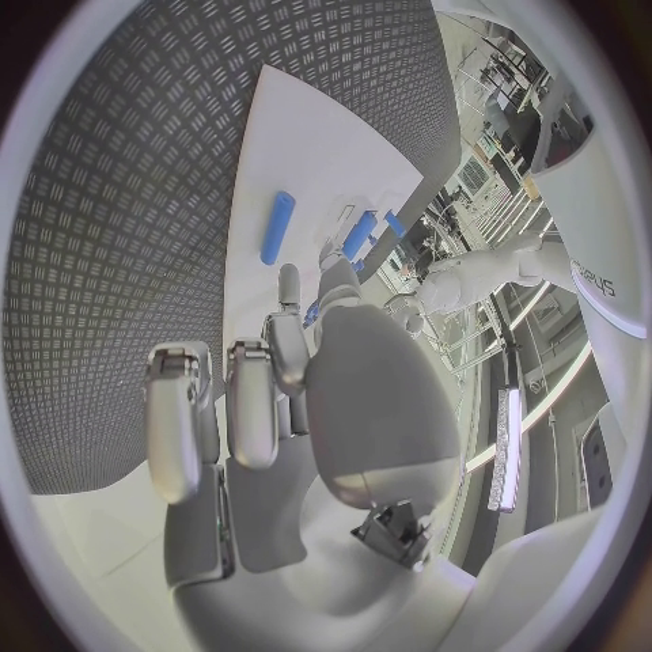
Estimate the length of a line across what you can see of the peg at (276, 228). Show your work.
Real size ≈ 5.0 cm
Endpoints: (267, 263), (287, 193)
Apparent size = √((287 − 267)² + (263 − 193)²) = 73 px
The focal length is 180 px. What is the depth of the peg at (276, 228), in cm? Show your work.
Distance from the camera = focal length × real size ÷ apparent size = 180 × 5.0 ÷ 73 = 12.3 cm
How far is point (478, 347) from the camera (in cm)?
222.9
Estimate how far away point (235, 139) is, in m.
0.072
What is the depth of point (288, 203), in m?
0.117
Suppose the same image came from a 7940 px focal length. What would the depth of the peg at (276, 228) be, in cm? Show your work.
Distance from the camera = focal length × real size ÷ apparent size = 7940 × 5.0 ÷ 73 = 543.8 cm
